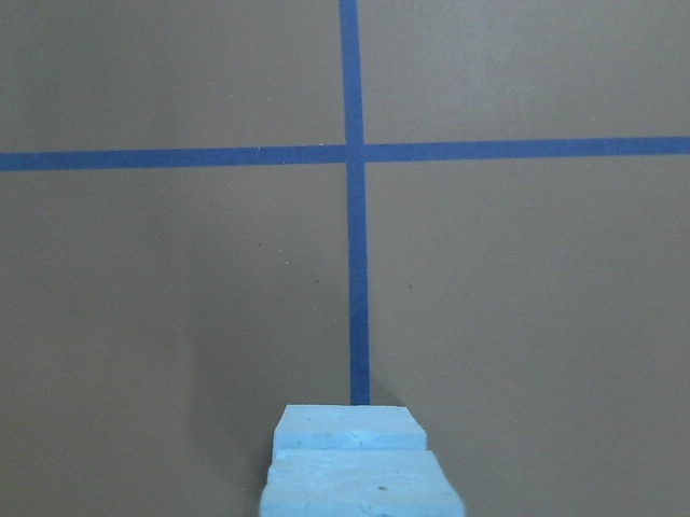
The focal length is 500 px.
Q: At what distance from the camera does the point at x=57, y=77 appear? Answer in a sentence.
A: In this image, the depth of the point at x=57, y=77 is roughly 27.6 centimetres.
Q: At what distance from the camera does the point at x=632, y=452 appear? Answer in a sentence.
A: In this image, the depth of the point at x=632, y=452 is roughly 26.1 centimetres.
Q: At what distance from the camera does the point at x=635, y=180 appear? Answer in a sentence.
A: In this image, the depth of the point at x=635, y=180 is roughly 27.5 centimetres.
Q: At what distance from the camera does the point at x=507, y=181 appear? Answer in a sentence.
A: In this image, the depth of the point at x=507, y=181 is roughly 27.4 centimetres.
